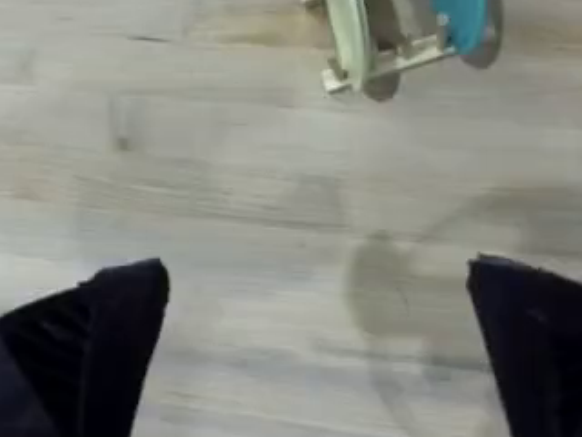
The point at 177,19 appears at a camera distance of 523 millimeters.
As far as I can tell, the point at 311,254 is 499 millimeters from the camera.
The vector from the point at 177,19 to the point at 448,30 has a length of 213 millimeters.
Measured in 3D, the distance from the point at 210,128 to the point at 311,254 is 125 millimeters.
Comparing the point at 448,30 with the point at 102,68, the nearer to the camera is the point at 448,30.
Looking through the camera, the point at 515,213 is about 471 millimeters away.
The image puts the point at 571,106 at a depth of 466 millimeters.
